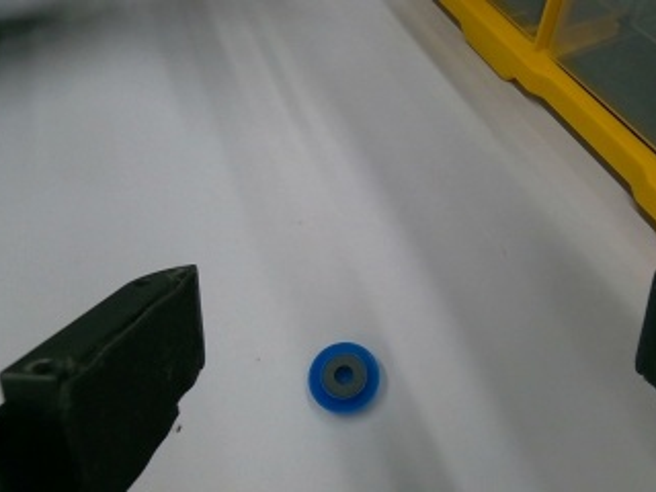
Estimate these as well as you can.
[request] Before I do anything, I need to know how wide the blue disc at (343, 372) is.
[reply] ~2.9 cm
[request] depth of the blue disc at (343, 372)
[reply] ~18.9 cm
